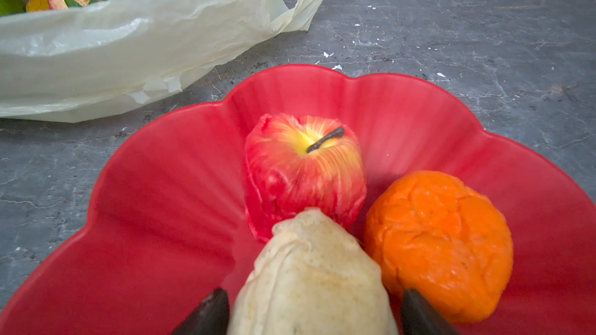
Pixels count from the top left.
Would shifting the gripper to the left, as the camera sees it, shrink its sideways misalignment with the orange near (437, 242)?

no

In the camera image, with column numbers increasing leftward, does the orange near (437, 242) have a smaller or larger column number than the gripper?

smaller

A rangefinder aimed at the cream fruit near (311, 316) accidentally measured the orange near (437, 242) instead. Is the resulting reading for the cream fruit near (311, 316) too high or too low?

too high

